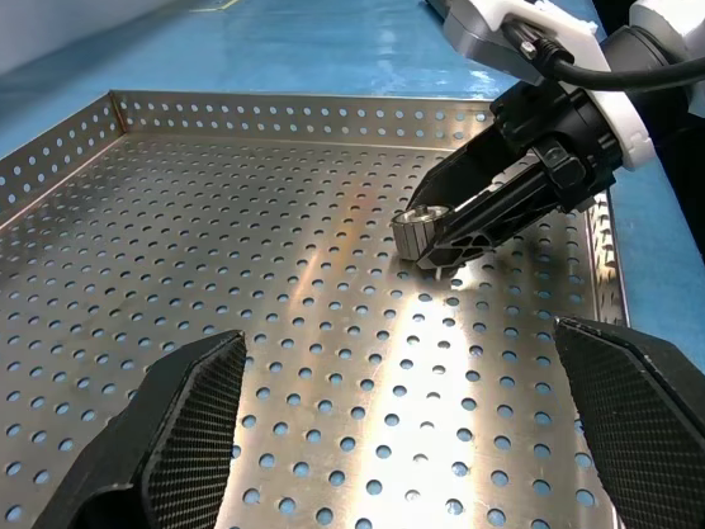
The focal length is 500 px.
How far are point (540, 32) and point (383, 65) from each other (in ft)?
1.149

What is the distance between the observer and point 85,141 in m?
0.414

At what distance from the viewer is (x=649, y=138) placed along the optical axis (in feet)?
0.699

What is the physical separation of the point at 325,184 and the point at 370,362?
162 millimetres

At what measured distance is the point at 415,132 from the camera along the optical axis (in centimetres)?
37.8

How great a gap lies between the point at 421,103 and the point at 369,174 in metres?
0.067

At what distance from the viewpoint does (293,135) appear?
0.409 m

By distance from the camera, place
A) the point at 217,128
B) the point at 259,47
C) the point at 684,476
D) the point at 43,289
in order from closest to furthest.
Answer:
the point at 684,476, the point at 43,289, the point at 217,128, the point at 259,47

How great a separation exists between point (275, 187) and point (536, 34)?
0.208 meters

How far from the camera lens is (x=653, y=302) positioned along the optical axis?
0.238 meters

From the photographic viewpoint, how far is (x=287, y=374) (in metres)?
0.232

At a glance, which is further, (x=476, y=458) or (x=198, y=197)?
(x=198, y=197)

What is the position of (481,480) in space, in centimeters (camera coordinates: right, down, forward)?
(4.9, 8.3, 18.9)

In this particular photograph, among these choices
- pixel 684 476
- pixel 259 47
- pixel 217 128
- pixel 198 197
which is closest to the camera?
pixel 684 476

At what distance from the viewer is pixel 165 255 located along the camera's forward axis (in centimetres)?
30.9

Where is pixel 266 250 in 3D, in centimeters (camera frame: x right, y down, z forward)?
(-5.3, -0.8, 30.4)

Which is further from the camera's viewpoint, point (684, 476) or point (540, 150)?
point (540, 150)

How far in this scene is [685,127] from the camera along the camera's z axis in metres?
0.232

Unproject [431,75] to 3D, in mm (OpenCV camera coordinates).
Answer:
(78, -187, 494)

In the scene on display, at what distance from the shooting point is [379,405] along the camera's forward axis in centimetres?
21.7

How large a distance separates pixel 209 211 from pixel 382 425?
203 mm

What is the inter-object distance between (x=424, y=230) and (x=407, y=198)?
69 mm

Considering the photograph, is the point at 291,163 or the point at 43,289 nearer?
the point at 43,289
